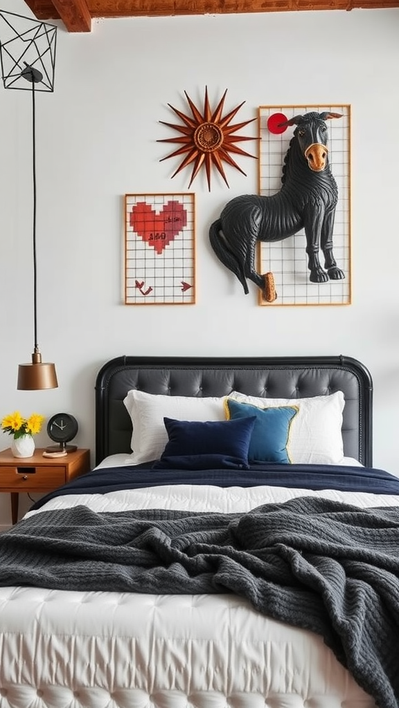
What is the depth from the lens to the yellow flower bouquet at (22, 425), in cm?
339.1
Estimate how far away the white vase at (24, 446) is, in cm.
340.0
